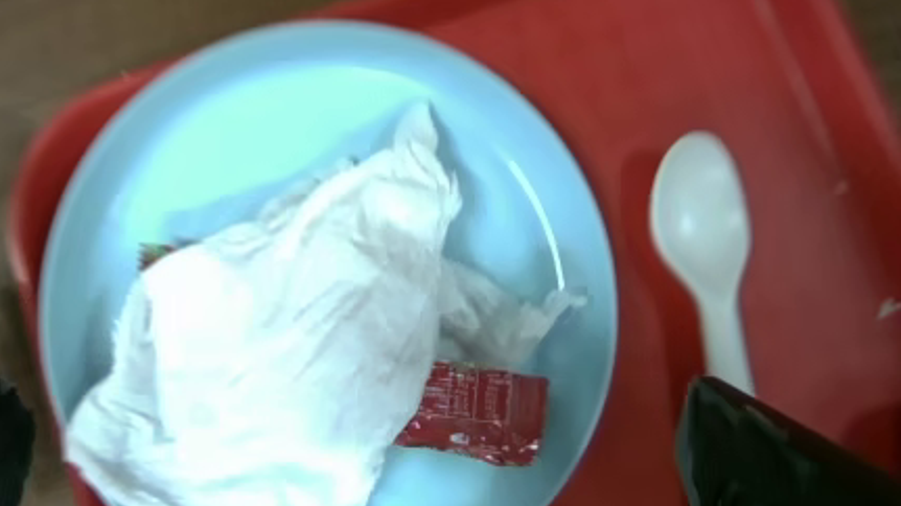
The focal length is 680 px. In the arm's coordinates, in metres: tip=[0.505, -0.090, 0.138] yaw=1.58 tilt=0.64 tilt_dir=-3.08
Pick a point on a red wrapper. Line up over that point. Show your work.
Red wrapper: pixel (479, 415)
Where the gripper would land: (362, 349)
Offset right in the image ≈ 0.034 m
Offset up in the image ≈ -0.018 m
Image right, in the arm's axes = (cos(yaw), sin(yaw)) = (cos(1.58), sin(1.58)) = (-0.009, 1.000)
Image up, in the arm's axes = (-sin(yaw), cos(yaw)) = (-1.000, -0.009)
Move = offset right * image right + offset up * image up = 0.034 * (-0.009, 1.000) + (-0.018) * (-1.000, -0.009) = (0.018, 0.034) m
New position = tip + move = (0.505, -0.090) + (0.018, 0.034) = (0.523, -0.056) m
Distance to move = sqrt(0.018^2 + 0.034^2) = 0.038 m
Lined up before the move (within 0.02 m)? 0.038 >= 0.02, so no
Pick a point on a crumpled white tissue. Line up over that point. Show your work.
Crumpled white tissue: pixel (272, 337)
Where the gripper would land: (362, 349)
Offset right in the image ≈ -0.028 m
Offset up in the image ≈ 0.002 m
Image right, in the arm's axes = (cos(yaw), sin(yaw)) = (cos(1.58), sin(1.58)) = (-0.009, 1.000)
Image up, in the arm's axes = (-sin(yaw), cos(yaw)) = (-1.000, -0.009)
Move = offset right * image right + offset up * image up = -0.028 * (-0.009, 1.000) + 0.002 * (-1.000, -0.009) = (-0.002, -0.028) m
New position = tip + move = (0.505, -0.090) + (-0.002, -0.028) = (0.503, -0.118) m
Distance to move = sqrt((-0.002)^2 + (-0.028)^2) = 0.028 m
Lined up before the move (within 0.02 m)? 0.028 >= 0.02, so no
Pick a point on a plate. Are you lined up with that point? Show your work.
Plate: pixel (312, 128)
Where the gripper would land: (362, 349)
Offset right in the image ≈ -0.018 m
Offset up in the image ≈ 0.073 m
Image right, in the arm's axes = (cos(yaw), sin(yaw)) = (cos(1.58), sin(1.58)) = (-0.009, 1.000)
Image up, in the arm's axes = (-sin(yaw), cos(yaw)) = (-1.000, -0.009)
Move = offset right * image right + offset up * image up = -0.018 * (-0.009, 1.000) + 0.073 * (-1.000, -0.009) = (-0.073, -0.019) m
New position = tip + move = (0.505, -0.090) + (-0.073, -0.019) = (0.432, -0.109) m
Distance to move = sqrt((-0.073)^2 + (-0.019)^2) = 0.075 m
Lined up (within 0.02 m)? 0.075 >= 0.02, so no
